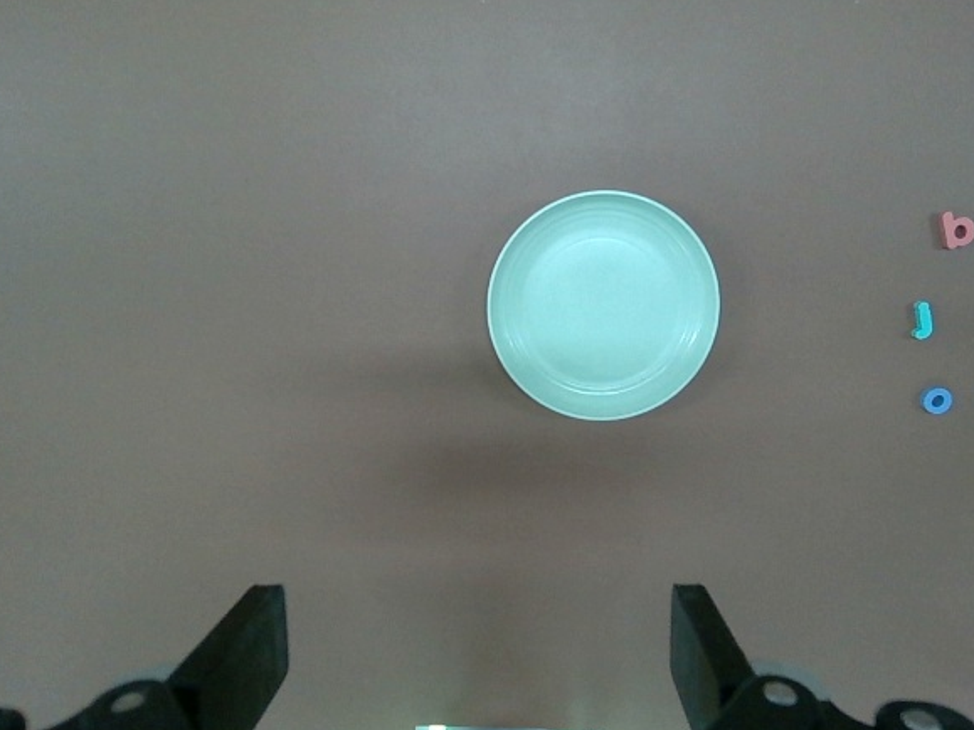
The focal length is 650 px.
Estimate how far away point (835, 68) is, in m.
0.534
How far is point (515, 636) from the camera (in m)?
0.651
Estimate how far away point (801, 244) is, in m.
0.564
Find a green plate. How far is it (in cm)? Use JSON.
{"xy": [604, 281], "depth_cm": 57.0}
